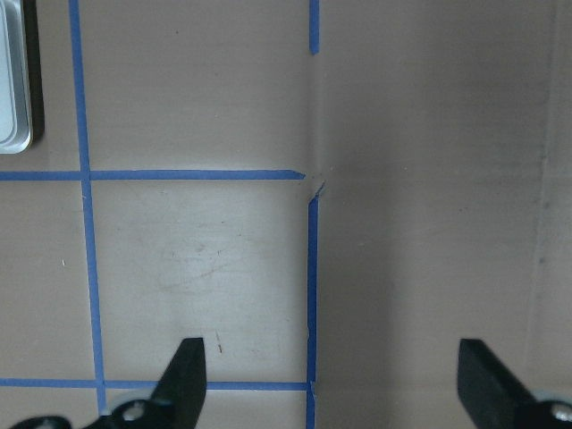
**Which is nearer to the camera, would you say: the spot at 474,350 or the spot at 53,360?**
spot at 474,350

